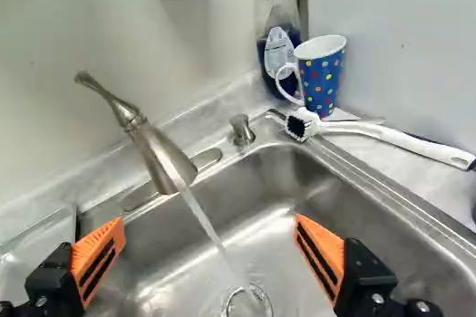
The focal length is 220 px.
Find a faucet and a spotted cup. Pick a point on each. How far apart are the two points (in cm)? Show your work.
Faucet: at (151, 153), depth ≈ 24.3 cm
Spotted cup: at (321, 82), depth ≈ 41.1 cm
Offset in the image plane ≈ 31.7 cm
Depth offset = 41.1 - 24.3 = 16.8 cm
Total distance = sqrt(offset in the image plane^2 + depth offset^2) = sqrt(31.7^2 + 16.8^2) = 35.9 cm
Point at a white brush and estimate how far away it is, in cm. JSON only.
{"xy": [379, 135], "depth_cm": 37.9}
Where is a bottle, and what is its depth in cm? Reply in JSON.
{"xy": [275, 47], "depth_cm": 44.5}
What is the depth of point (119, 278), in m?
0.51
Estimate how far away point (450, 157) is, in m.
0.31
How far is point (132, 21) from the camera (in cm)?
39.4
